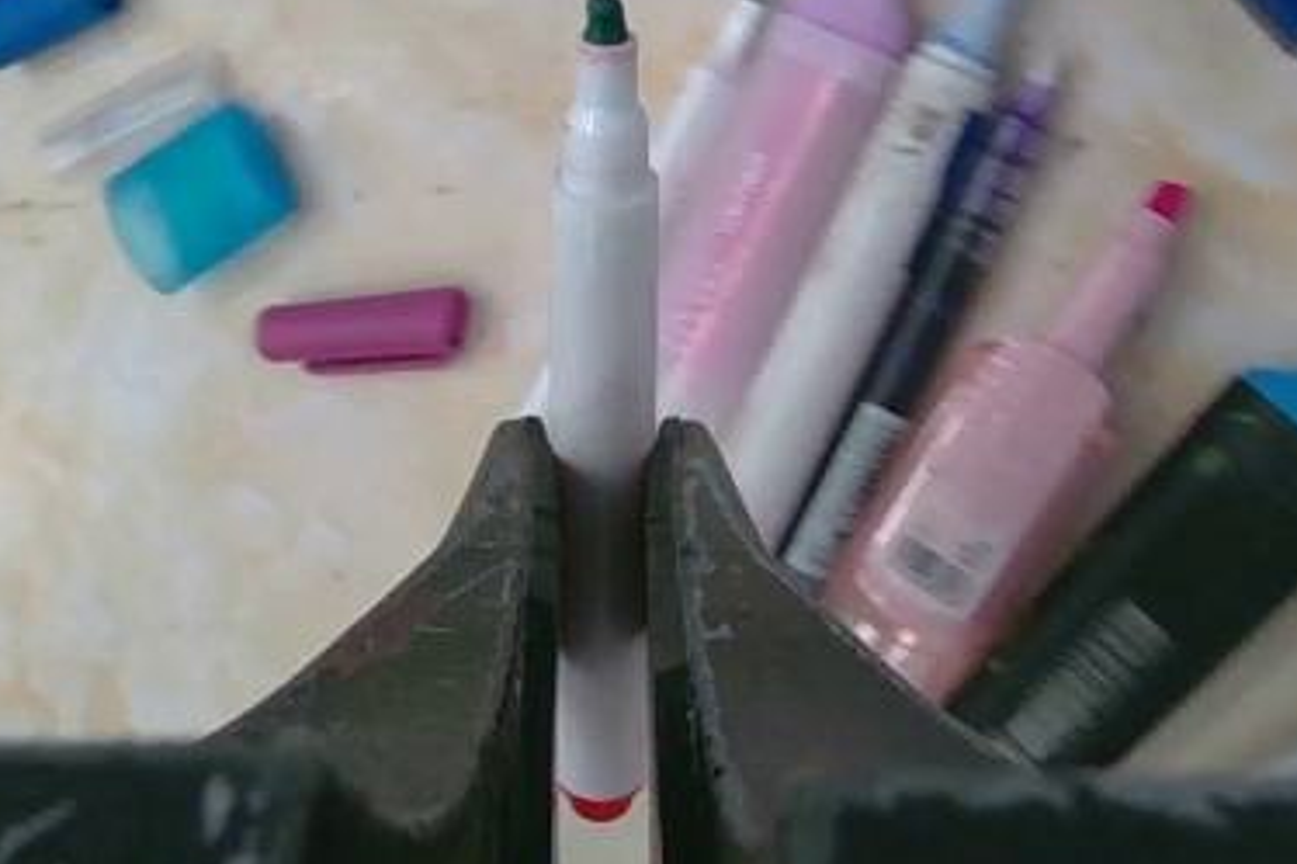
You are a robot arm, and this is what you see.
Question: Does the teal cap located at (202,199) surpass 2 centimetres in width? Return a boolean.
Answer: True

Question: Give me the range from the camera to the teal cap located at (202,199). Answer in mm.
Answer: Depth: 283 millimetres.

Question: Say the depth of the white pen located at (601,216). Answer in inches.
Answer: Approximately 4.6 inches.

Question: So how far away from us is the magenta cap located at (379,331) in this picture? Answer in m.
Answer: 0.273 metres, roughly.

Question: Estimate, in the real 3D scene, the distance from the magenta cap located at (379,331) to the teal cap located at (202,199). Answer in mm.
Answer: Around 44 millimetres, point to point.

